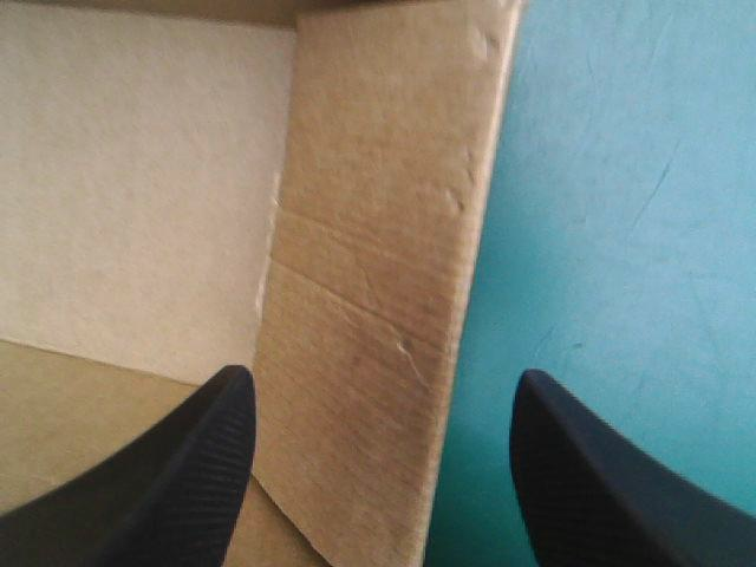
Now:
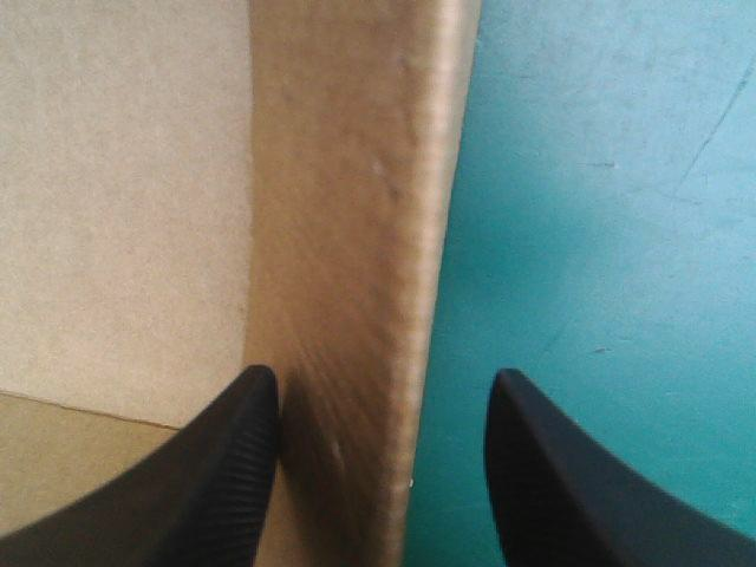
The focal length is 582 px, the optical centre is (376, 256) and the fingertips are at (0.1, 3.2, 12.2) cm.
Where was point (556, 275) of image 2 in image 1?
[546, 292]
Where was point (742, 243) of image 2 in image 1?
[671, 273]
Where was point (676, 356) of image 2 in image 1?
[631, 349]
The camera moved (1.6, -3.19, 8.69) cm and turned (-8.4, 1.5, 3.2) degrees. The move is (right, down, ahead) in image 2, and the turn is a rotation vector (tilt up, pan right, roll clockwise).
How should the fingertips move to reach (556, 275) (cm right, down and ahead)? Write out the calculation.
In image 1: (546, 292)
Lens distortion: small
Without the rotation = (546, 292) rotated by (8.4, -1.5, -3.2) degrees = (529, 197)
Shift in y = 197 − 275 = -78 px
Pixels from centre = 197 − 256 = -59 px
Depth = (focal length × move down − pixels from centre × move ahead) ÷ shift = (582 × (-3.19) − (-59) × 8.69) ÷ (-78) = (-1856.58 − (-512.71)) ÷ (-78) = -1343.87 ÷ (-78) = 17.2 cm
Right of the camera = (x − centre x) × depth ÷ focal length = (556 − 376) × 17.2 ÷ 582 = 5.3 cm
Down from the camera = (y − centre y) × depth ÷ focal length = (275 − 256) × 17.2 ÷ 582 = 0.6 cm
From the fingertips = (right, down, depth) − fingertips = (5.3, 0.6, 17.2) − (0.1, 3.2, 12.2) = (5.2, -2.6, 5.0) cm
Between the fingers? no
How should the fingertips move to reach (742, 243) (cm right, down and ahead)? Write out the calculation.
In image 1: (671, 273)
Lens distortion: small
Without the rotation = (671, 273) rotated by (8.4, -1.5, -3.2) degrees = (653, 172)
Shift in x = 653 − 742 = -89 px
Pixels from centre = 653 − 376 = 277 px
Depth = (focal length × move right − pixels from centre × move ahead) ÷ shift = (582 × 1.6 − 277 × 8.69) ÷ (-89) = (931.2 − 2407.13) ÷ (-89) = -1475.93 ÷ (-89) = 16.6 cm
Right of the camera ≈ 10.3 cm
Down from the camera ≈ -0.3 cm
From the fingertips = (right, down, depth) − fingertips = (10.3, -0.3, 16.6) − (0.1, 3.2, 12.2) = (10.2, -3.5, 4.4) cm
Between the fingers? no
